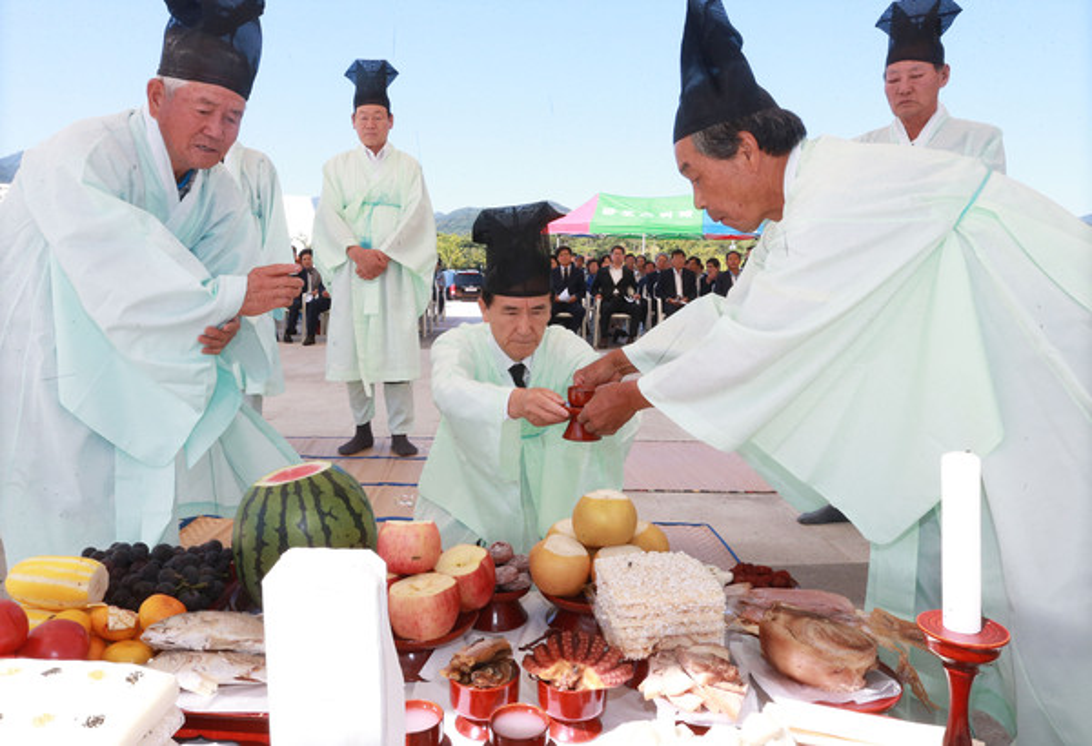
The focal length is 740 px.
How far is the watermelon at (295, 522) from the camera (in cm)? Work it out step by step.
Endpoints: (233, 561), (367, 495)
Physical size ≈ 27.6 cm
Apparent size = √((367 - 233)² + (561 - 495)²) = 149 px
Distance from the camera = focal length · physical size / apparent size = 740 · 27.6 / 149 = 137.1 cm
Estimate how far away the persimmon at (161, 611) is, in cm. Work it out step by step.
Endpoints: (139, 626), (185, 606)
Physical size ≈ 8.2 cm
Apparent size = √((185 - 139)² + (626 - 606)²) = 50 px
Distance from the camera = focal length · physical size / apparent size = 740 · 8.2 / 50 = 121.4 cm
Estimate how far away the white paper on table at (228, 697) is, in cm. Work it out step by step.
Endpoints: (177, 699), (268, 699)
Physical size ≈ 12.8 cm
Apparent size = 268 - 177 = 91 px
Distance from the camera = focal length · physical size / apparent size = 740 · 12.8 / 91 = 104.1 cm
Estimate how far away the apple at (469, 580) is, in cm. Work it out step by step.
Endpoints: (465, 544), (465, 612)
Physical size ≈ 12.2 cm
Apparent size = 612 - 544 = 68 px
Distance from the camera = focal length · physical size / apparent size = 740 · 12.2 / 68 = 132.8 cm
